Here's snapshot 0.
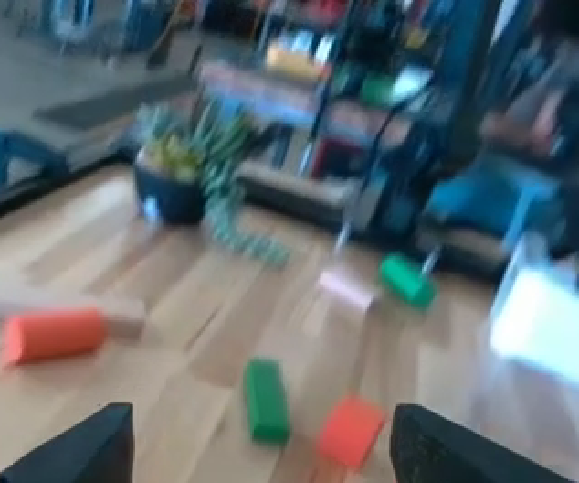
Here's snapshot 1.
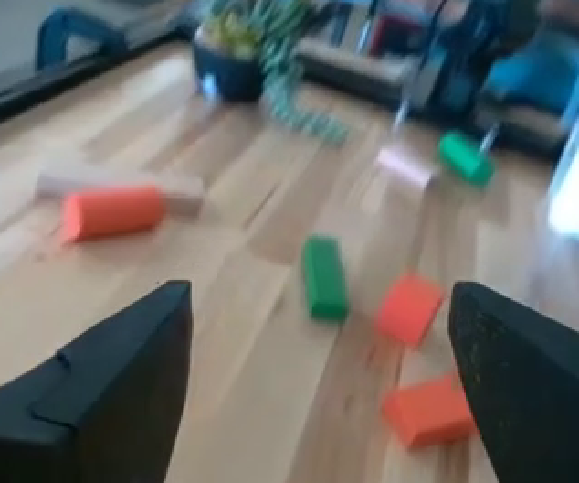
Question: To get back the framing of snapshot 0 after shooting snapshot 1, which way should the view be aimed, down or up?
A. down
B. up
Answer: B

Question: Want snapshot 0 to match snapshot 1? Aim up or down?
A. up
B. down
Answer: B

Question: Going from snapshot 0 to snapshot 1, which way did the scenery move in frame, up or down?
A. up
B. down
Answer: A

